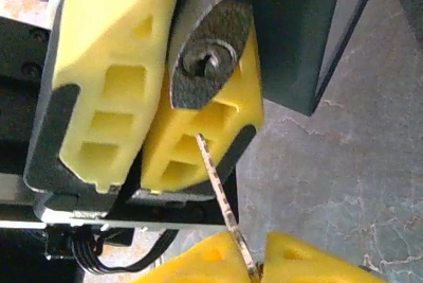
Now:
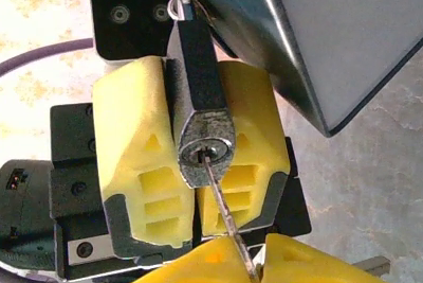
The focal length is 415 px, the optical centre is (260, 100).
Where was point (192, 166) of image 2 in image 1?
moved
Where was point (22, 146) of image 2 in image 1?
out of view
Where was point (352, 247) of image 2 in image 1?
hidden
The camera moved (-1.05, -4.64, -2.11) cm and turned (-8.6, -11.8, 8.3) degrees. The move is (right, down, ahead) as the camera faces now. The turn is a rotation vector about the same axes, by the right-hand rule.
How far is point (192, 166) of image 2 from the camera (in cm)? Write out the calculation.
Match in image 1: it moved, so can't triangulate
Depth ~ 9.5 cm
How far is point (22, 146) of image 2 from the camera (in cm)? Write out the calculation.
Match in image 1: out of view, so can't triangulate
Depth ~ 67.2 cm
